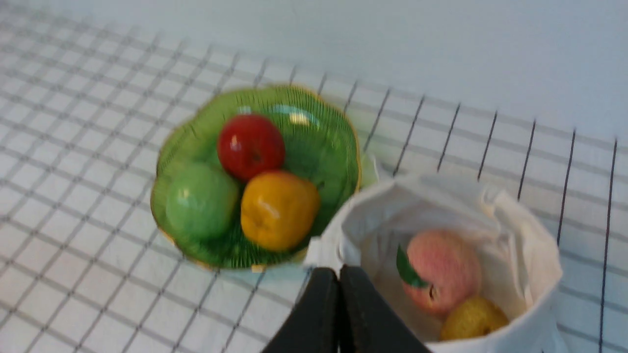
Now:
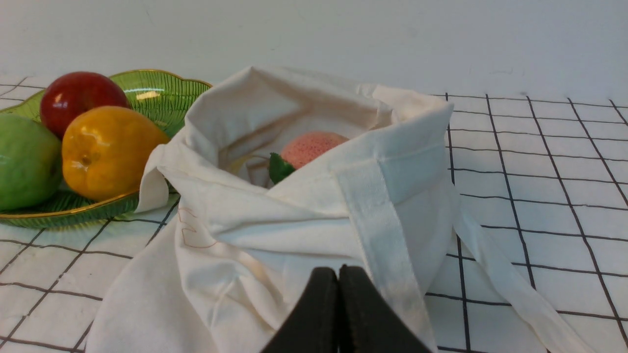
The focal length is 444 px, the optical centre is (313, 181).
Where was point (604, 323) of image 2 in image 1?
out of view
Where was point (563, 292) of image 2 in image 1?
out of view
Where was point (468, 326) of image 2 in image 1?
out of view
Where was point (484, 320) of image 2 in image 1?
out of view
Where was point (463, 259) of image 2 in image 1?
out of view
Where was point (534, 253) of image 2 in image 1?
out of view
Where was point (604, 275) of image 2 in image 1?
out of view
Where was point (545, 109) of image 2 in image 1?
out of view
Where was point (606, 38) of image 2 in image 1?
out of view
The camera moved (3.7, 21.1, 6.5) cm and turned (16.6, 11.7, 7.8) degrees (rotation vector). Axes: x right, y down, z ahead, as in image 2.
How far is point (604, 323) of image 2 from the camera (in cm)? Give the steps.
Match in image 1: out of view, so can't triangulate
Depth by eye ≈ 29.3 cm
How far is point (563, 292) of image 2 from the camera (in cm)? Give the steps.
Match in image 1: out of view, so can't triangulate
Depth by eye ≈ 31.2 cm
